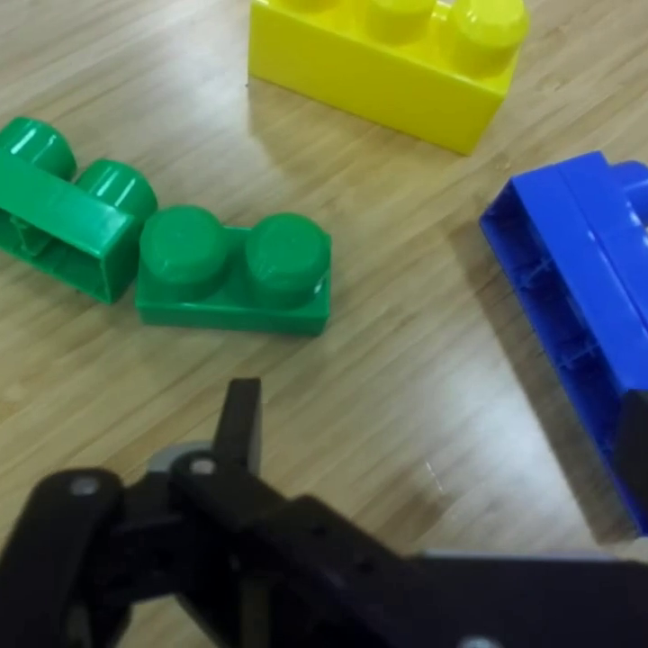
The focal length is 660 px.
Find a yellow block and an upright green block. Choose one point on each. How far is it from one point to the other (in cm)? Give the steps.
Yellow block: at (371, 72), depth ≈ 23.6 cm
Upright green block: at (236, 310), depth ≈ 20.7 cm
Difference across the image ≈ 9.7 cm
Depth difference = 23.6 − 20.7 = 2.9 cm
Straight-line distance = √(difference across the image² + depth difference²) = √(9.7² + 2.9²) = 10.1 cm
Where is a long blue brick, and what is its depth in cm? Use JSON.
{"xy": [605, 297], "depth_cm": 21.0}
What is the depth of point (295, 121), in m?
0.255
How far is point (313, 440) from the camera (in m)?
0.216
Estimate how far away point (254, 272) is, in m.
0.193
